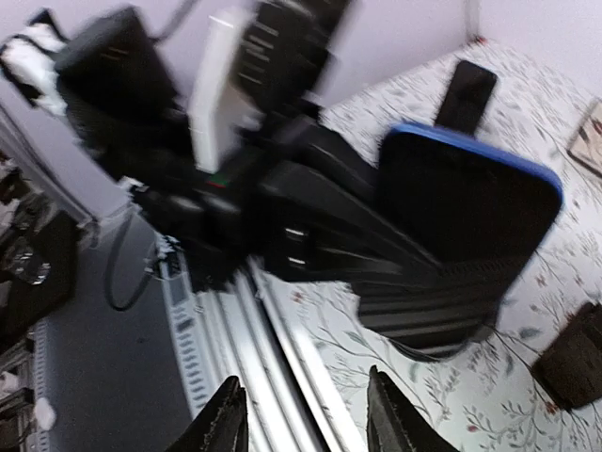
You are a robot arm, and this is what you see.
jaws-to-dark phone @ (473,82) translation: 22.1 cm right, then 10.6 cm up, then 32.7 cm forward
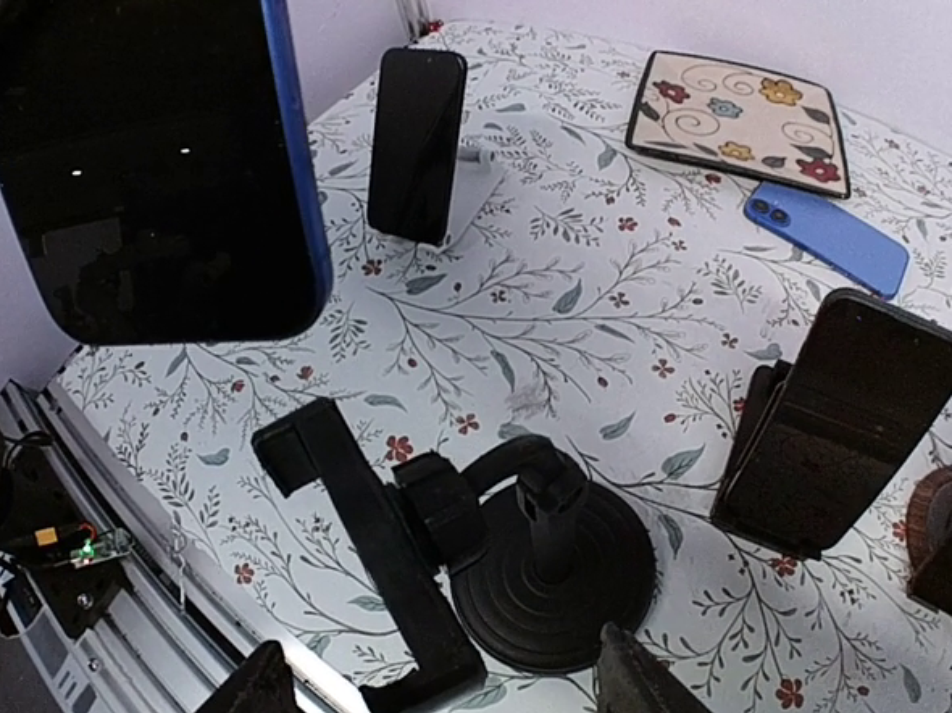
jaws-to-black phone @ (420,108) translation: 1.3 cm left, then 11.3 cm up, then 35.1 cm forward
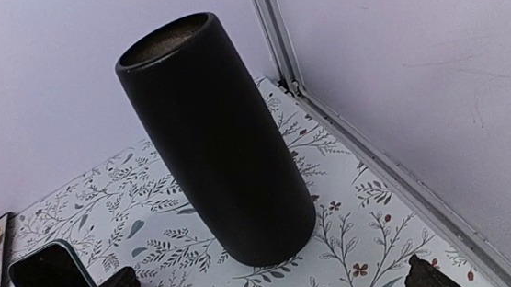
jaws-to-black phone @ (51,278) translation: 16.0 cm left, then 8.5 cm down, then 4.5 cm forward
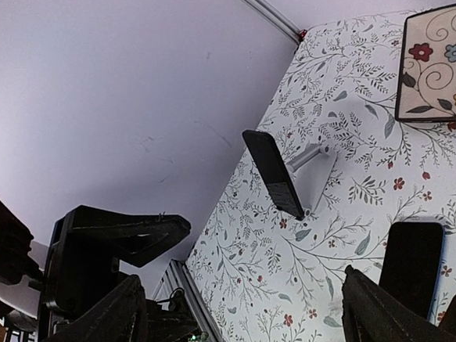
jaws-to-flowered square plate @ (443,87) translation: 27.2 cm right, then 4.9 cm up, then 22.5 cm forward
